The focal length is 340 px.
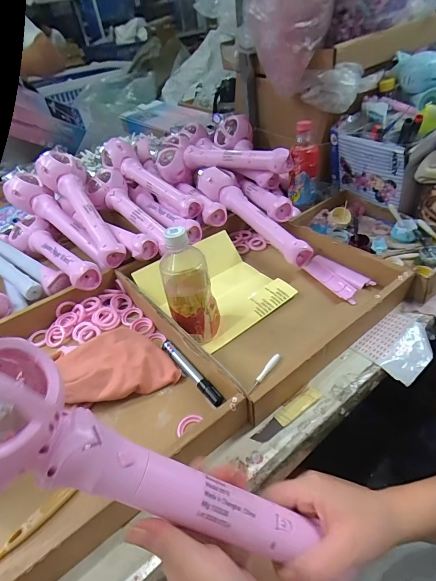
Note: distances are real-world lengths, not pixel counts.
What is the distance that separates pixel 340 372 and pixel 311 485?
20.6 centimetres

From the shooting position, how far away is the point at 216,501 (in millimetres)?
246

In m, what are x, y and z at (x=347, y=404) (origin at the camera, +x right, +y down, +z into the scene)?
(0.168, 0.149, 0.439)

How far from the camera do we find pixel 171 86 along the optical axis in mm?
1772

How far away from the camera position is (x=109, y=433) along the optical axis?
233mm

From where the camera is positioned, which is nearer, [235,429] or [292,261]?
[235,429]

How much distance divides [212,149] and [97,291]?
43.9 cm

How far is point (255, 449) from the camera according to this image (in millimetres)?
400

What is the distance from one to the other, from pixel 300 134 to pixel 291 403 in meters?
0.526

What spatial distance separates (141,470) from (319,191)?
71.0 centimetres

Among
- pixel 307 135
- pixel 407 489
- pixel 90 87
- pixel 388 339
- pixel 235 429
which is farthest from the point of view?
pixel 90 87

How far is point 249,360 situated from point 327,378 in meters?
0.109

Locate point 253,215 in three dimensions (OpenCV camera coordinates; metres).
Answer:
(0.072, -0.151, 0.677)

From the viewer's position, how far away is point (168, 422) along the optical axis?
439 millimetres

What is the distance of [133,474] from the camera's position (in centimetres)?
22.9

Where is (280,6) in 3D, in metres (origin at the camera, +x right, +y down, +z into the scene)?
(0.104, -0.475, 0.563)

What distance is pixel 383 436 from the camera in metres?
0.931

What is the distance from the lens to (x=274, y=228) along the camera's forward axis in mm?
637

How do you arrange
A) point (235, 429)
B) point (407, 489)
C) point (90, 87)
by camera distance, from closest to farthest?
point (407, 489) → point (235, 429) → point (90, 87)

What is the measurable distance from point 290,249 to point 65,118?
0.997 metres

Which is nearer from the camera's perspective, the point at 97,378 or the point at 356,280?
the point at 97,378

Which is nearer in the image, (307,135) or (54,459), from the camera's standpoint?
(54,459)

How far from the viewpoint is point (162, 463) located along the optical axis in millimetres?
245
